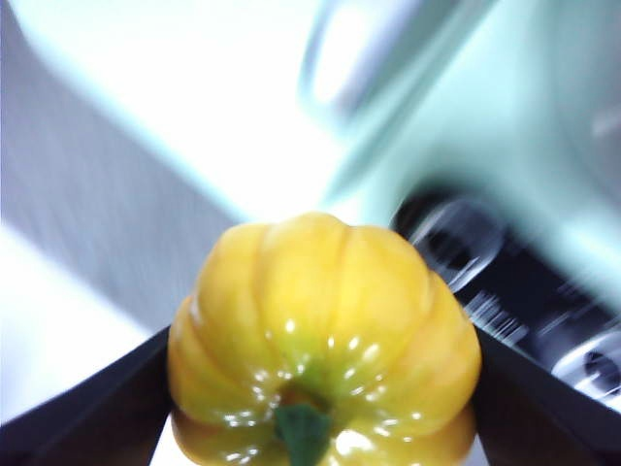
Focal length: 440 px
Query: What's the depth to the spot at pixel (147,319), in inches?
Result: 12.2 inches.
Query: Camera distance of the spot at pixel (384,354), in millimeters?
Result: 80 millimeters.
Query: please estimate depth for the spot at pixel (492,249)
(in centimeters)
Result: 18.9 centimeters.
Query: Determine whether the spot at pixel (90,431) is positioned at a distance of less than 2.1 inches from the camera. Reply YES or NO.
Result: NO.
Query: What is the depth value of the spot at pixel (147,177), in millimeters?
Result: 281 millimeters.
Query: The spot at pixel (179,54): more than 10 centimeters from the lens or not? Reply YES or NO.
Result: YES.
